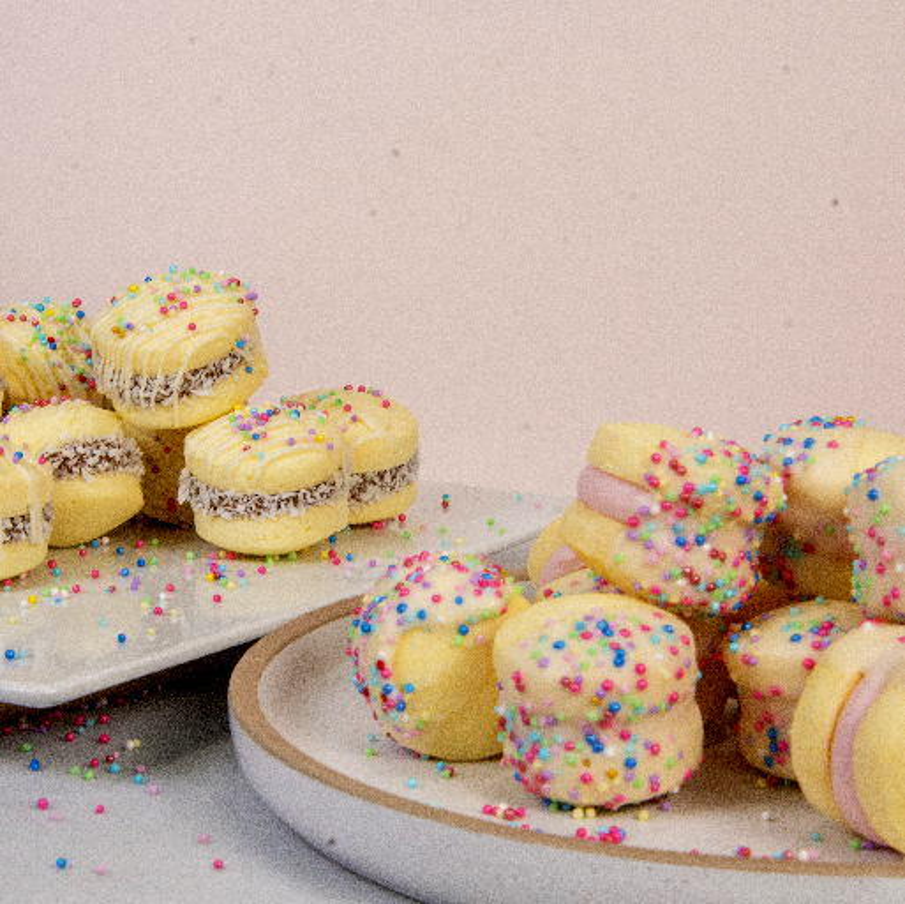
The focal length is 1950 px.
What's the actual width across the pink-frosted sandwich cookie seen at [598, 700] in mm? Digits only.
45
What is the longest dimension of the chocolate filling seen at [254, 500] in mm? Digits only.
45
For a 54 mm opening, is the yellow cookie biscuit seen at [673, 516] narrow enough? Yes or no?
yes
How distant is the pink cream filling seen at [847, 751] from the chocolate filling seen at [254, 500] in mm? Digits only.
233
How far is the chocolate filling seen at [254, 500] from me, looking through this camera in mm? Digits only.
562
Tell me how far into the scene the yellow cookie biscuit seen at [673, 516] sits, measured from the camera. Give it in mm. Digits only.
415
